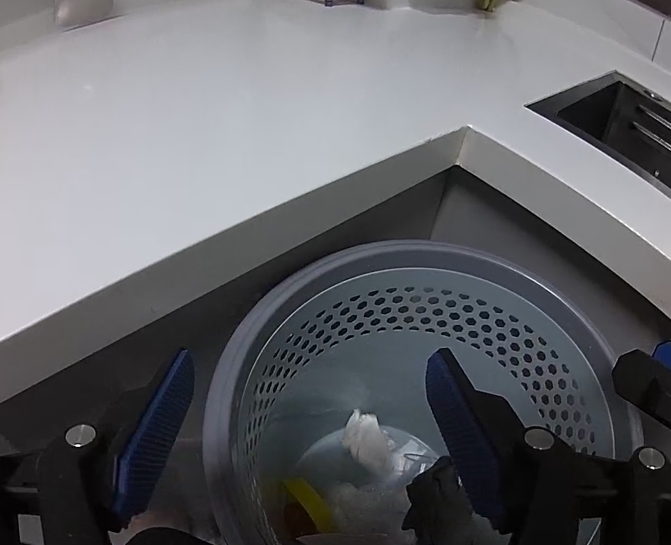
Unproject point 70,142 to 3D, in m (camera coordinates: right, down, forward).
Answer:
(-0.181, -0.087, 0.234)

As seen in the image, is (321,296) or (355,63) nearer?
(321,296)

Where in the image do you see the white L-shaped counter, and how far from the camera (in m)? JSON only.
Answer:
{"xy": [175, 131], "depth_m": 0.248}

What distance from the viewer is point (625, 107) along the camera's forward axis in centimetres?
52.9

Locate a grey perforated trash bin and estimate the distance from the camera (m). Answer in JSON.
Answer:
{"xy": [448, 268], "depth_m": 0.301}

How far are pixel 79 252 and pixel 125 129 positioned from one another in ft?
0.40

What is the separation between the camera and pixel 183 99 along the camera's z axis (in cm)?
28.4

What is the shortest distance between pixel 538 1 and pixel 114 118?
0.81 meters

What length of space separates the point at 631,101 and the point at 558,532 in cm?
72.0

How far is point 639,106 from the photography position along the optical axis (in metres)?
0.51

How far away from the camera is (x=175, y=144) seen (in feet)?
0.78

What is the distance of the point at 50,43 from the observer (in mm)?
413

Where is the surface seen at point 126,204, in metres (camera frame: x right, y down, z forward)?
(-0.107, -0.034, 0.194)

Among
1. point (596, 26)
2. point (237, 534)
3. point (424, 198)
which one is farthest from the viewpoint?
point (596, 26)

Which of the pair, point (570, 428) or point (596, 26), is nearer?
point (570, 428)

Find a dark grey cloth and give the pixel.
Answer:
[437, 500]

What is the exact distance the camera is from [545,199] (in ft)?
0.89

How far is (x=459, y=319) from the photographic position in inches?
13.01

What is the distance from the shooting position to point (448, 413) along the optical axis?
0.10 m
